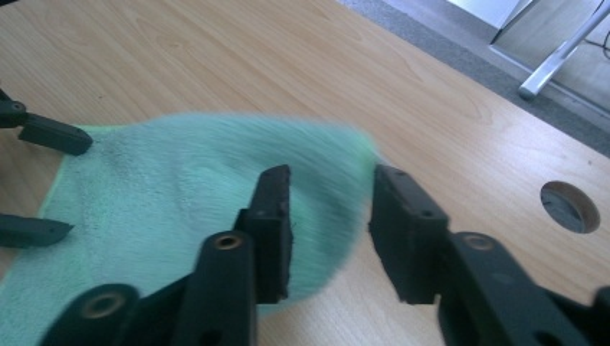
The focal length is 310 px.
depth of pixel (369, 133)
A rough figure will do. Approx. 29 cm
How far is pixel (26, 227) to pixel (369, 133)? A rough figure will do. Approx. 26 cm
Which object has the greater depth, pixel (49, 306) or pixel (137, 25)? Pixel (137, 25)
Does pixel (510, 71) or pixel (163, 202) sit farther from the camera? Pixel (510, 71)
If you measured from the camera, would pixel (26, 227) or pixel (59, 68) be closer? Pixel (26, 227)
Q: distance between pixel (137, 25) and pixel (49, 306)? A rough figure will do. Approx. 28 cm
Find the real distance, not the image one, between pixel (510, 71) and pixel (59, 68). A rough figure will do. Approx. 132 cm
